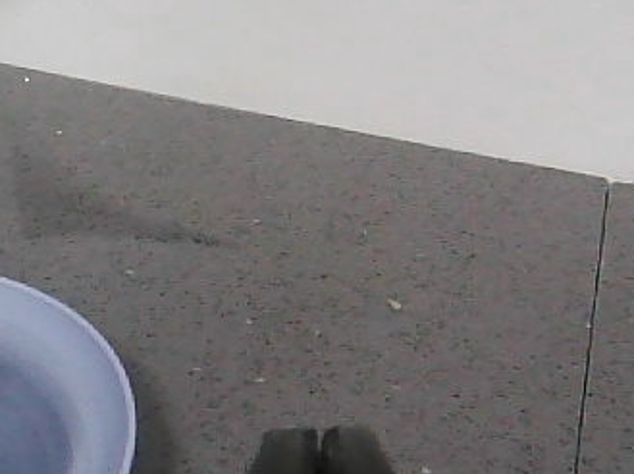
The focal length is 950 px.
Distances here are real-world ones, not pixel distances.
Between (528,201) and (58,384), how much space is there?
326 mm

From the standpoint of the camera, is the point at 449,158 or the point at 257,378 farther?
the point at 449,158

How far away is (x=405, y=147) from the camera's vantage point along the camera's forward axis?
0.634 meters

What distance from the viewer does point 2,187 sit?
1.740ft

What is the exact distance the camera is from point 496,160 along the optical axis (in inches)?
24.49

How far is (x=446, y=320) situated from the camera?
1.479 feet

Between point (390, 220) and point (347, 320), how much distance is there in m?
0.113

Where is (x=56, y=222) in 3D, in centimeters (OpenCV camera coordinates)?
(-13.4, -0.7, 50.0)

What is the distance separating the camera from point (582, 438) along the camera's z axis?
38.3cm

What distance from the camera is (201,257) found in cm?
48.1

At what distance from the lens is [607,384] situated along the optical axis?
41.8 centimetres

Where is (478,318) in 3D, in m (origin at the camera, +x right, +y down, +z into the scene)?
(0.078, 0.039, 0.456)

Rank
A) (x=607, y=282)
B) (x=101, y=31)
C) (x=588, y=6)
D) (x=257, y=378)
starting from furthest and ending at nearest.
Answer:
1. (x=101, y=31)
2. (x=588, y=6)
3. (x=607, y=282)
4. (x=257, y=378)

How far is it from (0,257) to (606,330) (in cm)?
29.2

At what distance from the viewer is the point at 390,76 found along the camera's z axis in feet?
2.008

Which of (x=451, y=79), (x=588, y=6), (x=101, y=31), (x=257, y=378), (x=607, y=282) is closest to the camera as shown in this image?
(x=257, y=378)

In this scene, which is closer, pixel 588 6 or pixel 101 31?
pixel 588 6

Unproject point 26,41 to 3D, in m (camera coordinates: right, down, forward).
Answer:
(-0.205, -0.138, 0.686)

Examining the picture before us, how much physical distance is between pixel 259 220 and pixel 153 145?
0.114 m

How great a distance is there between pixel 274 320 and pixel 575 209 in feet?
0.765

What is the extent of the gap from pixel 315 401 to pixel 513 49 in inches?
11.53

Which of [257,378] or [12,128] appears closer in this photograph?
[257,378]

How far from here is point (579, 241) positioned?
539mm
